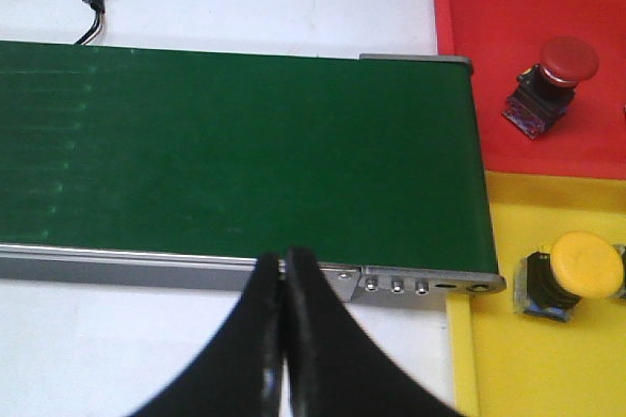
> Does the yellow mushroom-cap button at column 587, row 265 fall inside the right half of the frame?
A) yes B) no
A)
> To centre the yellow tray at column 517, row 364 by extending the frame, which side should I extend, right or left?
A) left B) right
B)
